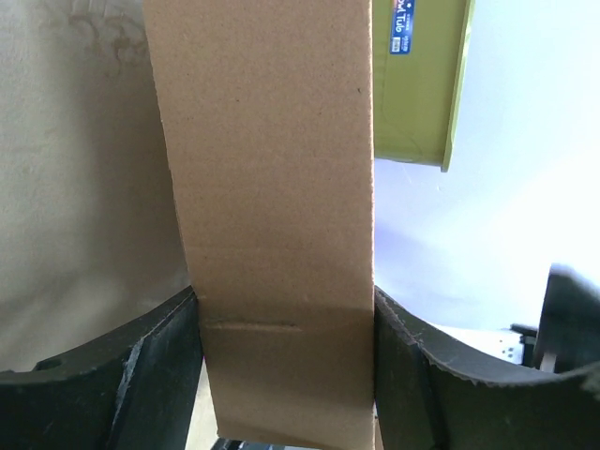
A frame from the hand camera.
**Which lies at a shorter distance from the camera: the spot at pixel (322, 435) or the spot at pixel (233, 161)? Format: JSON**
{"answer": "spot at pixel (233, 161)"}

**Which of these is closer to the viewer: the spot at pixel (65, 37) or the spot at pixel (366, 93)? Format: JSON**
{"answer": "spot at pixel (366, 93)"}

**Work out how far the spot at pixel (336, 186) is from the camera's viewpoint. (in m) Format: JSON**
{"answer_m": 0.103}

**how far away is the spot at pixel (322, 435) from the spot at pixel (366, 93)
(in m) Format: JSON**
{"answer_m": 0.116}

